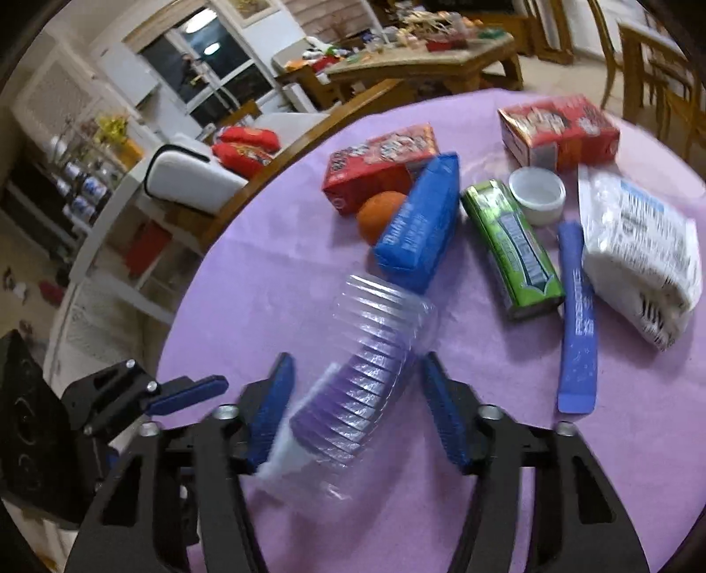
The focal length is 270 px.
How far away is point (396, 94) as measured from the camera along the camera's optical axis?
29.01 inches

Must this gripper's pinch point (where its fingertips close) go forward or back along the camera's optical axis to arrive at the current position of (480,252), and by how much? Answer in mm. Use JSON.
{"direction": "forward", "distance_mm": 29}

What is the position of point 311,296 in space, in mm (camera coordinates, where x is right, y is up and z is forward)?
(-31, 0, 200)

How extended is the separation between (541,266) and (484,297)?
40mm

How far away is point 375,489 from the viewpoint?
119mm

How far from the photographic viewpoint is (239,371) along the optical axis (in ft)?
0.64

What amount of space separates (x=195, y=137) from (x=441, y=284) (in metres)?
3.54

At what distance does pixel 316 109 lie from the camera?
254.4cm

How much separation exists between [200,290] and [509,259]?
29.5 cm

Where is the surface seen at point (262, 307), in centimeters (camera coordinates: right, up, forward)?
(-7.5, -1.0, 21.6)

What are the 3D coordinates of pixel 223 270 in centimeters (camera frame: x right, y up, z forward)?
(-13.8, 2.7, 26.8)

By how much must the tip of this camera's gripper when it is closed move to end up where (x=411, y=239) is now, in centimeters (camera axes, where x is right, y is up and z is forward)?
(2.7, 6.4, 0.1)

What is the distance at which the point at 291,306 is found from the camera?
20.3 centimetres

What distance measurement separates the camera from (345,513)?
11.7cm

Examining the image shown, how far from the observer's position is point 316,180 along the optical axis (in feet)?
0.90

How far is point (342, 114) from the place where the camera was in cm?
73.5

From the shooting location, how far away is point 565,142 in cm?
12.5

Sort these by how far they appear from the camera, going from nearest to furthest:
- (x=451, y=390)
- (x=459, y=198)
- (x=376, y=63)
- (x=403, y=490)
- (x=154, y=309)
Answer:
(x=451, y=390), (x=403, y=490), (x=459, y=198), (x=154, y=309), (x=376, y=63)

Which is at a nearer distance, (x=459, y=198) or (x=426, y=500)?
(x=426, y=500)

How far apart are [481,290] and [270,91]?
3720mm

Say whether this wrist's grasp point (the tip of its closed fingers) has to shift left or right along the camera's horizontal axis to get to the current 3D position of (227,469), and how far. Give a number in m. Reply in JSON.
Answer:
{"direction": "left", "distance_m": 0.034}

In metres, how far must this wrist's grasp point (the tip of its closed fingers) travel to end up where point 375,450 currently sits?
0.05

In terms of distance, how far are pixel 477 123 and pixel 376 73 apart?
5.939 feet

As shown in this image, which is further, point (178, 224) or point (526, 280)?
point (178, 224)

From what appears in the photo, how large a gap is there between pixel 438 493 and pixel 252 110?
9.914 ft

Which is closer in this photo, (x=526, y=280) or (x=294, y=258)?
(x=526, y=280)

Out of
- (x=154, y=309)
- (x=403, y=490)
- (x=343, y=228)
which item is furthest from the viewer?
(x=154, y=309)
